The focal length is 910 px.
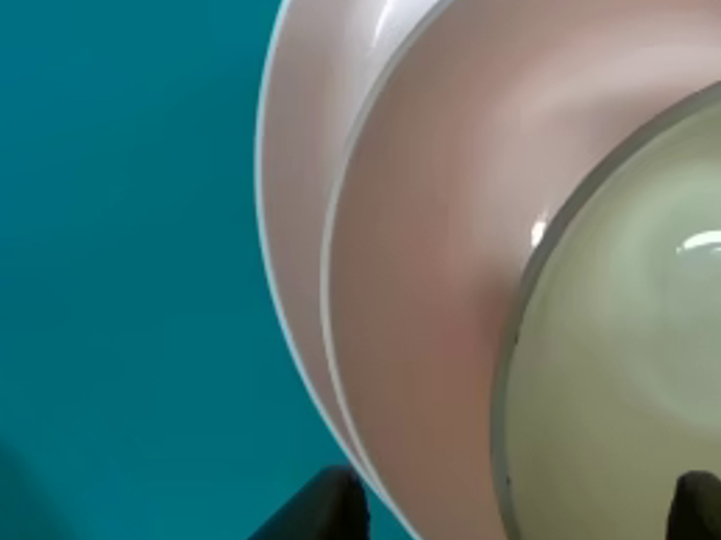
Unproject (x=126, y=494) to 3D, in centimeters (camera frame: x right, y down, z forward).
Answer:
(-4.9, 4.8, 21.2)

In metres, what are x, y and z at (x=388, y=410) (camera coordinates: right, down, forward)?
(0.005, 0.023, 0.151)

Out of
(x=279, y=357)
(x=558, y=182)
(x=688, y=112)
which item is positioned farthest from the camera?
(x=279, y=357)

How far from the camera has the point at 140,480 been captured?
0.693 feet

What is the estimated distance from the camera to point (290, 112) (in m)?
0.17

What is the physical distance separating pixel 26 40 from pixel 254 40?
5.1 cm

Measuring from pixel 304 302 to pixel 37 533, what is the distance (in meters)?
0.09

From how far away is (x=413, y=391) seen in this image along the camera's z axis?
0.16 metres

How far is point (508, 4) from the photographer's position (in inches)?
5.53

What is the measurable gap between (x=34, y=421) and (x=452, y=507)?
104 mm

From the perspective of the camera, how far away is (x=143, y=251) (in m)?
0.20

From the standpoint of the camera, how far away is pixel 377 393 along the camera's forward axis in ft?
0.49

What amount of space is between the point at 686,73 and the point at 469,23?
0.04m

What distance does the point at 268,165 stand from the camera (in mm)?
174

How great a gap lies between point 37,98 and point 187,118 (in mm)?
34

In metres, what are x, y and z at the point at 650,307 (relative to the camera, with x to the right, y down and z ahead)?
(0.054, 0.007, 0.164)

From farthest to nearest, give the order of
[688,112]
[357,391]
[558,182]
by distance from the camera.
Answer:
1. [558,182]
2. [357,391]
3. [688,112]

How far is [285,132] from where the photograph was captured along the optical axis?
0.570 feet

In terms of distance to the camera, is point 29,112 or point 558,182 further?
point 29,112

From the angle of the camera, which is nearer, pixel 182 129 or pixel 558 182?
pixel 558 182

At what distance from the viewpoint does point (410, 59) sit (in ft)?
0.45

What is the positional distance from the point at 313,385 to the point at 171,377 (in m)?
0.05

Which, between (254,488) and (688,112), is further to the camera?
(254,488)
